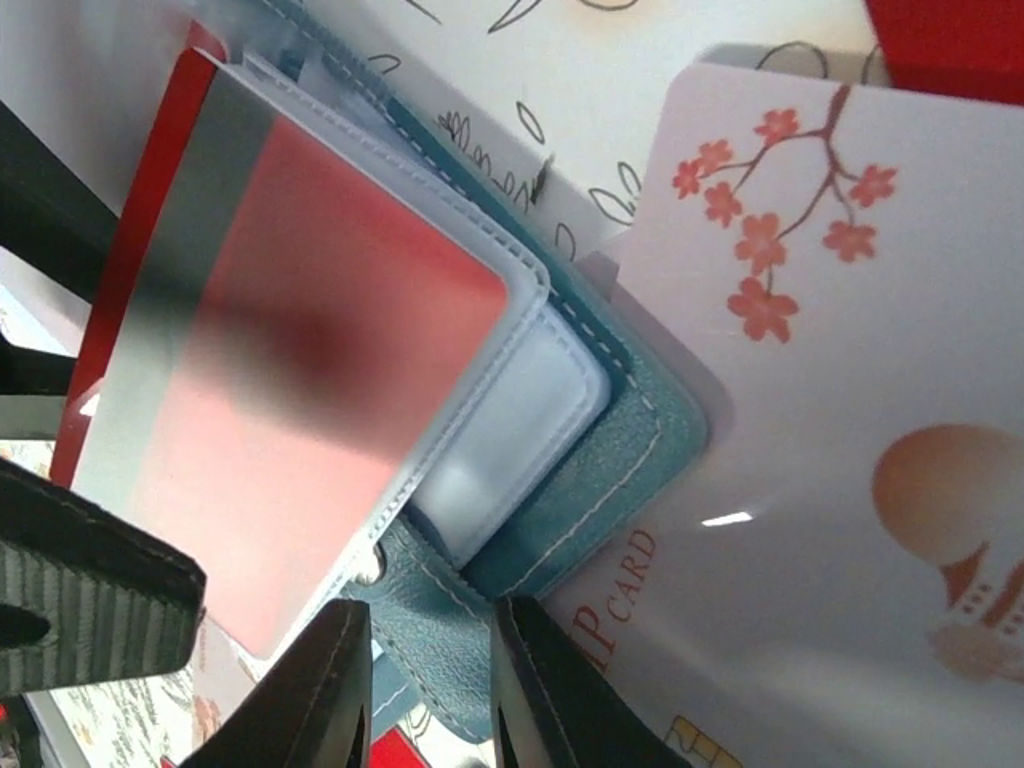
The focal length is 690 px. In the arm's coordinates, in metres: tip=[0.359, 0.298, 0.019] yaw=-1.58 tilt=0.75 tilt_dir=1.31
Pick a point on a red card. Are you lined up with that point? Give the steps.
Red card: pixel (1010, 52)
Spot straight below the gripper: (461, 621)
Error right in the image ≈ 0.049 m
Error up in the image ≈ 0.067 m
Image right, in the arm's axes = (cos(yaw), sin(yaw)) = (cos(-1.58), sin(-1.58)) = (-0.009, -1.000)
Image up, in the arm's axes = (-sin(yaw), cos(yaw)) = (1.000, -0.009)
Move = error right × image right + error up × image up = 0.049 × (-0.009, -1.000) + 0.067 × (1.000, -0.009) = (0.067, -0.050) m
New position = tip + move = (0.359, 0.298) + (0.067, -0.050) = (0.426, 0.248) m
Distance to move = √(0.067² + (-0.050)²) = 0.084 m
Lined up (within 0.02 m)? 0.084 ≥ 0.02, so no
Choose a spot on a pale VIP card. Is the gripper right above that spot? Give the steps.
Pale VIP card: pixel (836, 615)
Spot straight below the gripper: (461, 621)
Error right in the image ≈ 0.044 m
Error up in the image ≈ 0.017 m
Image right, in the arm's axes = (cos(yaw), sin(yaw)) = (cos(-1.58), sin(-1.58)) = (-0.009, -1.000)
Image up, in the arm's axes = (-sin(yaw), cos(yaw)) = (1.000, -0.009)
Move = error right × image right + error up × image up = 0.044 × (-0.009, -1.000) + 0.017 × (1.000, -0.009) = (0.017, -0.044) m
New position = tip + move = (0.359, 0.298) + (0.017, -0.044) = (0.376, 0.254) m
Distance to move = √(0.017² + (-0.044)²) = 0.047 m
Lined up (within 0.02 m)? 0.047 ≥ 0.02, so no
